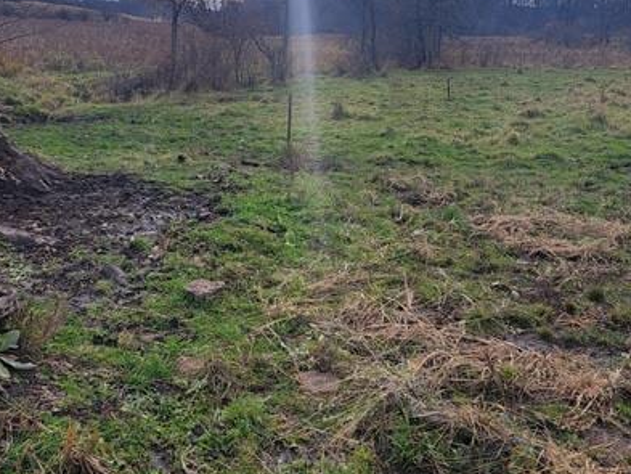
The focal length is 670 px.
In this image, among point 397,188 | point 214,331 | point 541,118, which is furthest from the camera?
point 541,118

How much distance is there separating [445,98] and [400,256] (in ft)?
40.2

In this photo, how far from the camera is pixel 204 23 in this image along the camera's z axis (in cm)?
1851

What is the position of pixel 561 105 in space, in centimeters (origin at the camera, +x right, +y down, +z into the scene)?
(554, -297, 1496)

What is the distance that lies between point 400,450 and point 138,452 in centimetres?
116

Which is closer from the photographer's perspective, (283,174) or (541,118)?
(283,174)

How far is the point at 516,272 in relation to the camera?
5.48 meters

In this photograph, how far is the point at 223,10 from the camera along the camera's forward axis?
18.6m

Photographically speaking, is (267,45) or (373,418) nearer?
(373,418)

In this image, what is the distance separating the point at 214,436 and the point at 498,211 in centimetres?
463

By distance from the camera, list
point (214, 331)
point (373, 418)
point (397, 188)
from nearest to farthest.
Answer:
point (373, 418) < point (214, 331) < point (397, 188)

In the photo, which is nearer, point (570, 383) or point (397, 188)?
point (570, 383)

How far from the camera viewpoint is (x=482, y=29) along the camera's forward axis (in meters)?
47.2

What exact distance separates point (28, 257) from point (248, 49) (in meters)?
15.3

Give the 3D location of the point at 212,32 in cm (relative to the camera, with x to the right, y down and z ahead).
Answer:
(-287, -571, 1850)

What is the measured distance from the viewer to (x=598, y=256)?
574 centimetres

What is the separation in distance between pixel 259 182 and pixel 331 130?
4.46m

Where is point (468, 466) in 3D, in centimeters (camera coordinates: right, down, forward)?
(67, 100, 303)

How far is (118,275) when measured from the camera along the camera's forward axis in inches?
197

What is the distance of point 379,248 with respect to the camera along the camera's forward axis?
5.91 m

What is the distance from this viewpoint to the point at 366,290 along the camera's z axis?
195 inches

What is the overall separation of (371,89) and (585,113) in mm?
7810

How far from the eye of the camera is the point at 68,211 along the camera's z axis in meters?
6.52
